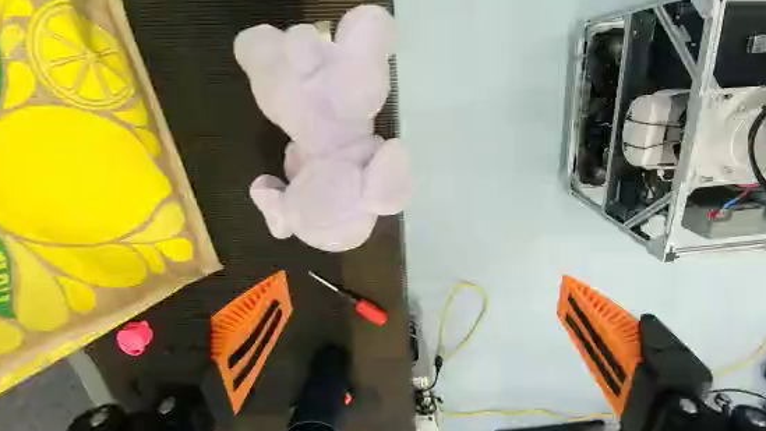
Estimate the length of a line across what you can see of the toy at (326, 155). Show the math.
Physical size ≈ 24.1 cm
Edges: (313, 26), (337, 250)
Size in pixels = √((337 - 313)² + (250 - 26)²) = 225 px
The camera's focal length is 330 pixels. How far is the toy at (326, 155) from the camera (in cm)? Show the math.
Distance = focal length · physical size / size in pixels = 330 · 24.1 / 225 = 35.3 cm
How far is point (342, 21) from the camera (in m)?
0.399
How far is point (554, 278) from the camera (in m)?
1.382
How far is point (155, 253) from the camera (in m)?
0.476
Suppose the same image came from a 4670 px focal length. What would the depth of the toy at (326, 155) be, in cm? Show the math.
Distance = focal length · physical size / size in pixels = 4670 · 24.1 / 225 = 500.2 cm
